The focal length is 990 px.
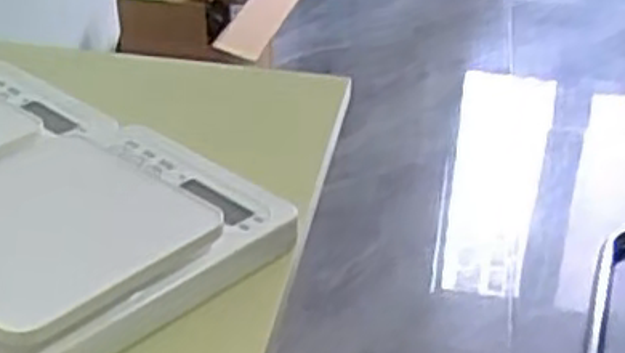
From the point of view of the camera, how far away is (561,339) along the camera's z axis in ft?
5.387

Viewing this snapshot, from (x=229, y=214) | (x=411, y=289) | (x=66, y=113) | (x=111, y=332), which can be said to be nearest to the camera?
(x=111, y=332)

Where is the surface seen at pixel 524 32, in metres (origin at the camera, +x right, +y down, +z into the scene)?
(0.597, -0.408, 2.859)

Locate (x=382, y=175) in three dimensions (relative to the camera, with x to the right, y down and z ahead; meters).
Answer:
(0.140, -0.002, 2.045)

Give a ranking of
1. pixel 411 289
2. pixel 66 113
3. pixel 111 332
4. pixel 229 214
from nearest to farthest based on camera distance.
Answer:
pixel 111 332
pixel 229 214
pixel 66 113
pixel 411 289

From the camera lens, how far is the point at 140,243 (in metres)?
0.492

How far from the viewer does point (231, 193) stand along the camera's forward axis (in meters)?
0.520

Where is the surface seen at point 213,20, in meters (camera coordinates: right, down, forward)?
(-0.208, -0.329, 2.066)

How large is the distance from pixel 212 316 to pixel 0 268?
0.352 ft

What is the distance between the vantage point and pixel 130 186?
0.499 metres

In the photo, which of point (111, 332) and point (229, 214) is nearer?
point (111, 332)

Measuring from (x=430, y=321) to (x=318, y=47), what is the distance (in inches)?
44.53

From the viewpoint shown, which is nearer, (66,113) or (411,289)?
(66,113)

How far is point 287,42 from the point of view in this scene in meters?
2.616

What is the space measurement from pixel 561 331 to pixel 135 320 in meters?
1.328

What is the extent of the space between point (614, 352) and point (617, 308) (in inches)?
3.97

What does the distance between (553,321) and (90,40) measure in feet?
5.447

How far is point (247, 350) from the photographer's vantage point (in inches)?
19.67

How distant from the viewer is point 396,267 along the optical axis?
71.55 inches

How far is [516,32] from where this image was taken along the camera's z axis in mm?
2791

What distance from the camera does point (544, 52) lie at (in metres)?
2.815

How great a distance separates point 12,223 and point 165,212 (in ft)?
0.250
